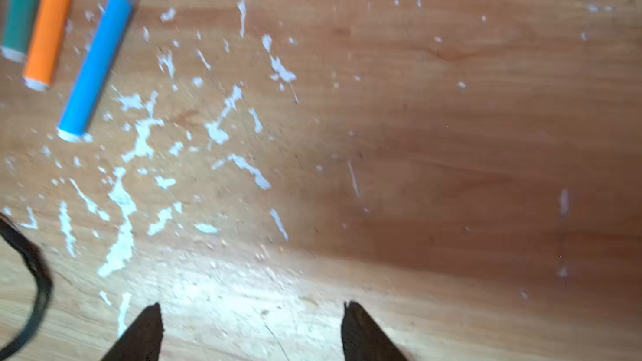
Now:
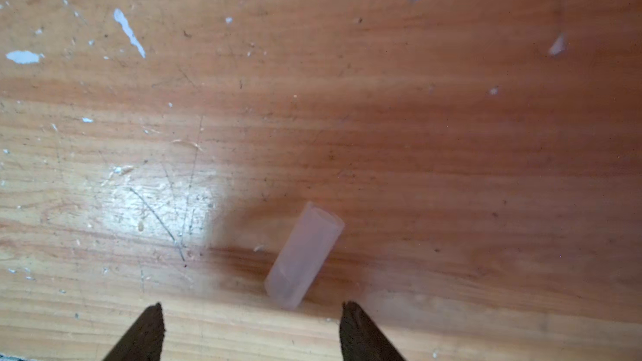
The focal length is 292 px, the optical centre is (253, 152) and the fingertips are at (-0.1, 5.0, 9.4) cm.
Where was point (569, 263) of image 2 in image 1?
out of view
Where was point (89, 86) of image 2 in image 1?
[247, 253]
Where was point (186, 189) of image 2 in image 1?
[306, 332]
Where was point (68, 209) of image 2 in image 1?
[217, 334]
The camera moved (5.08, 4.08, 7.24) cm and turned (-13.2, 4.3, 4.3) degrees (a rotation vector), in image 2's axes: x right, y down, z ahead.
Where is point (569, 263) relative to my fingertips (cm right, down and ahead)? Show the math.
In image 1: out of view, so can't triangulate
Depth ≈ 10.4 cm
Right of the camera ≈ 11.3 cm
Down from the camera ≈ 3.7 cm
From the fingertips = (right, down, depth) - fingertips = (11.3, 3.7, 10.4) - (-0.1, 5.0, 9.4) = (11.4, -1.3, 1.0) cm
Would the fingertips close on that exact spot? no
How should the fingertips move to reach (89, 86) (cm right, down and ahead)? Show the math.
In image 1: (247, 253)
Lens distortion: small
Without the rotation = (247, 253) rotated by (13.2, -4.3, -4.3) degrees = (231, 183)
Disparity in x = 231 - 89 = 142 px
Pixels from centre = 231 - 253 = -22 px
Depth = (focal length * move right - pixels from centre * move ahead) / disparity = (292 * 5.08 - (-22) * 7.24) / 142 = (1483.36 - (-159.28)) / 142 = 1642.64 / 142 = 11.6 cm
Right of the camera ≈ -6.6 cm
Down from the camera ≈ -2.4 cm
From the fingertips = (right, down, depth) - fingertips = (-6.6, -2.4, 11.6) - (-0.1, 5.0, 9.4) = (-6.5, -7.4, 2.2) cm
Would the fingertips close on that exact spot? no
